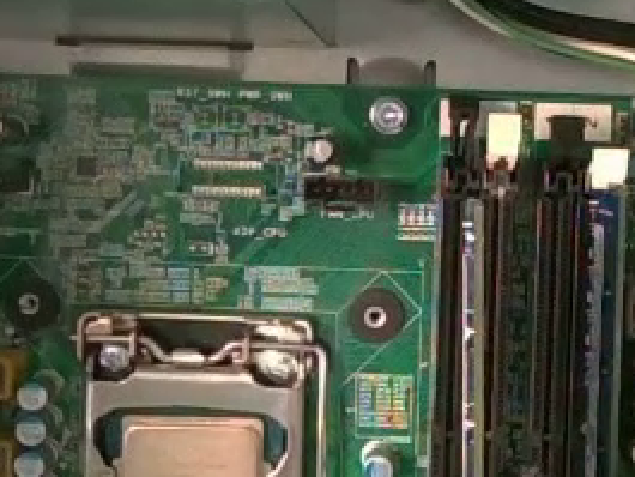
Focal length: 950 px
In camera coordinates, the green motherboard located at (x=233, y=216) has a depth of 208 mm.
Looking through the camera, pixel (x=537, y=125) is about 195 mm away.
The picture puts pixel (x=573, y=209) at a depth of 188 mm.
The distance of pixel (x=87, y=411) from the green motherboard located at (x=233, y=216) is about 51 mm.
The distance from the camera to pixel (x=87, y=411) is 210 mm.
Pixel (x=379, y=269) appears at a camera distance of 206 mm.
